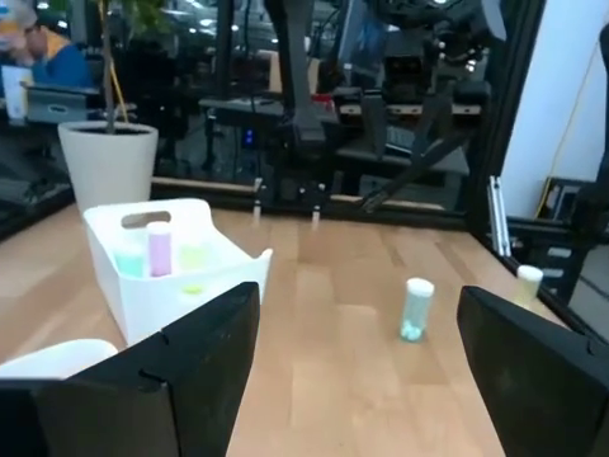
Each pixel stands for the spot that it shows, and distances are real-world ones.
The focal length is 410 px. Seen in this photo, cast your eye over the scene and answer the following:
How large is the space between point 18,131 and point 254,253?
181.0 cm

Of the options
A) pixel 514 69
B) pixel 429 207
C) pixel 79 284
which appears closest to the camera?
pixel 79 284

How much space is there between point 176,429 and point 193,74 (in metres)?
3.007

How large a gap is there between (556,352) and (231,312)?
0.061 meters

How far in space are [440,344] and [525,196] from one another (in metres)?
3.125

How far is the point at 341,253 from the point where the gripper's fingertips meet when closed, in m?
0.518

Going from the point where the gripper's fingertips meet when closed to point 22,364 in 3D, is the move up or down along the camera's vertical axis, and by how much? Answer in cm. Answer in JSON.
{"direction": "down", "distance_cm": 5.5}

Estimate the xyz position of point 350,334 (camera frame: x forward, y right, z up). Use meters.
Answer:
(0.423, 0.048, -0.110)

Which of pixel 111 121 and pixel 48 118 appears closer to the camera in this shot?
pixel 111 121

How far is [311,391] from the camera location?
34.0cm

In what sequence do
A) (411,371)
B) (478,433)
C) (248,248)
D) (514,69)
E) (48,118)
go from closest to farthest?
(478,433), (411,371), (248,248), (514,69), (48,118)

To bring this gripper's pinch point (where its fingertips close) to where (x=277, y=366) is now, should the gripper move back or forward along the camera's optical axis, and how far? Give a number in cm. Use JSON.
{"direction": "forward", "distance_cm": 25.8}

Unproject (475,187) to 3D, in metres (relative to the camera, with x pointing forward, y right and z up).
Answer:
(0.771, 0.327, 0.079)

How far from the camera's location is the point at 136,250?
497 millimetres

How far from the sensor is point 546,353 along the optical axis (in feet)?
0.221

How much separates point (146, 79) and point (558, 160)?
9.635ft

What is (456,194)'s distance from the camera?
91.4 centimetres

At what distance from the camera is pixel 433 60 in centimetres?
45.9

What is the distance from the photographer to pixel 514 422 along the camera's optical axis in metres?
0.078

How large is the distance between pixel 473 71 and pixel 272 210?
407mm

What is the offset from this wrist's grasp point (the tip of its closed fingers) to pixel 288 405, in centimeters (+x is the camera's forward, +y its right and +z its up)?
(21.4, -2.8, -12.0)

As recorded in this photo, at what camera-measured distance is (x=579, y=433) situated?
0.060 meters

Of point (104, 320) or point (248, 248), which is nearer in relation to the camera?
point (104, 320)

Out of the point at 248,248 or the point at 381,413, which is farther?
the point at 248,248

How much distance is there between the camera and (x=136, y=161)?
61.6cm

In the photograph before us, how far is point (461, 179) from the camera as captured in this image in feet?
2.937

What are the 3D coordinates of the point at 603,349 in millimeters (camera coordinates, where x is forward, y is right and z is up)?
(66, 51, -21)
